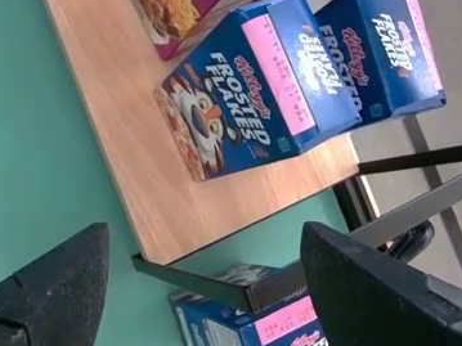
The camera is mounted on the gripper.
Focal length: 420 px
Operator: How far does the hand have to reach forward to get level with the blue boxes near <282, 73>?
Robot: 102 mm
Operator: What left-right shift would put the TCP in line with the blue boxes near <282, 73>?
Robot: 36 mm right
Operator: how far is the blue boxes near <282, 73> off the gripper line vertically in the hand cam
Robot: 33 mm up
